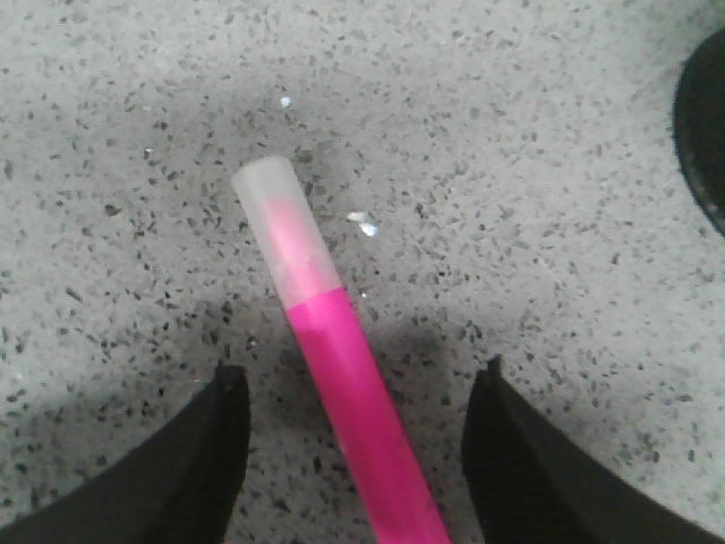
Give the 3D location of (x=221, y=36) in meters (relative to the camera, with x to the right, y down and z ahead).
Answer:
(-0.038, -0.057, 0.150)

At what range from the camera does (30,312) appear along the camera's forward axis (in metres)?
0.132

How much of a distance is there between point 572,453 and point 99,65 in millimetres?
138

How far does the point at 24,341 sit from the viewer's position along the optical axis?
0.131 m

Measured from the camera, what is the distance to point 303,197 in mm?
136

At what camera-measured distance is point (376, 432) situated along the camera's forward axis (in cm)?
12.6

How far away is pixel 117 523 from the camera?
63mm

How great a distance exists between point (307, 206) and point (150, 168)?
1.63 inches

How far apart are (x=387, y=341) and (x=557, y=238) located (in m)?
0.056

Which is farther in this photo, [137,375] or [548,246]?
[548,246]

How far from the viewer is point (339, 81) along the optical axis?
15.3cm

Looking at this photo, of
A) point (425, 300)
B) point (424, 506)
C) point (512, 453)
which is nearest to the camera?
point (512, 453)

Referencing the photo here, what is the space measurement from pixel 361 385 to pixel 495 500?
0.133 ft

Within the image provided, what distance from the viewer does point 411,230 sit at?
0.150m

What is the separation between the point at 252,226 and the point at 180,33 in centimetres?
5.6

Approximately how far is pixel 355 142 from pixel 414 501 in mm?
90

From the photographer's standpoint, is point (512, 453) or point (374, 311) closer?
point (512, 453)

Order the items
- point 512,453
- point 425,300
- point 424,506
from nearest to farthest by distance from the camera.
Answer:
point 512,453 < point 424,506 < point 425,300

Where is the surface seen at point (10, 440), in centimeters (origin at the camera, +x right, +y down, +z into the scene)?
(-7.9, 4.3, 12.7)

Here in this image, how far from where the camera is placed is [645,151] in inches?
6.47

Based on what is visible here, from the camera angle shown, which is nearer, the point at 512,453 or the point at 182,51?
the point at 512,453

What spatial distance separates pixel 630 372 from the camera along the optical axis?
153 mm

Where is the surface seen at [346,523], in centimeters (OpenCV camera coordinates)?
(-0.4, 6.6, 13.6)
